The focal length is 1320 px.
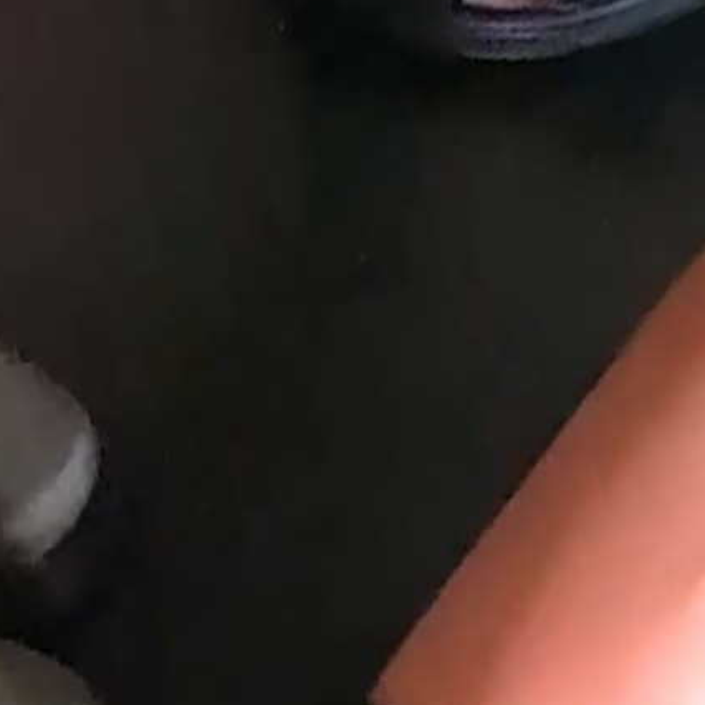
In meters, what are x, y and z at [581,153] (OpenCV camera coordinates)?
(0.116, -0.101, 0.660)

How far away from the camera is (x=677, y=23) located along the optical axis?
619mm

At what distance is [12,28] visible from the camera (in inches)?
35.92

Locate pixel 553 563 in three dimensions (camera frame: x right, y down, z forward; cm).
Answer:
(3.8, 3.9, 24.5)

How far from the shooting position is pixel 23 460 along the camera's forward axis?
0.37 meters

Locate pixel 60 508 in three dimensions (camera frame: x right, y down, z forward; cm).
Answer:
(-8.4, 4.5, 38.6)

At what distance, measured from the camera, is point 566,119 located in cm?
64.2

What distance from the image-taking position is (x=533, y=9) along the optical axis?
1.927 feet

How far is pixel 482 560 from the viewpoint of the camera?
0.26 meters

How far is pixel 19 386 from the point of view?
0.36 metres

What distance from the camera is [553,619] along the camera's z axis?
23.8cm

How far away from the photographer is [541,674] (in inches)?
9.19

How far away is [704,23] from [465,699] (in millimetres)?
472
